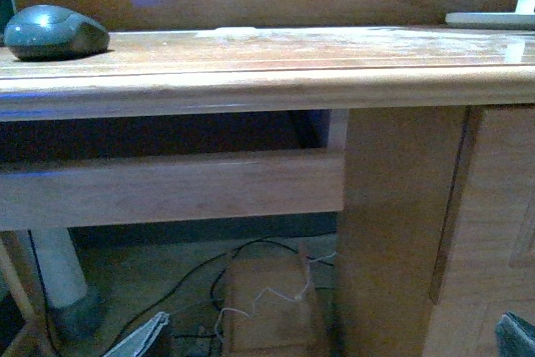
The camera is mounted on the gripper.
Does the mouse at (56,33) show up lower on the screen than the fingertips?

No

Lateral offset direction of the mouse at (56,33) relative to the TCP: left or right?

Left

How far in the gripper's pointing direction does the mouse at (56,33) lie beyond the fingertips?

Approx. 290 mm

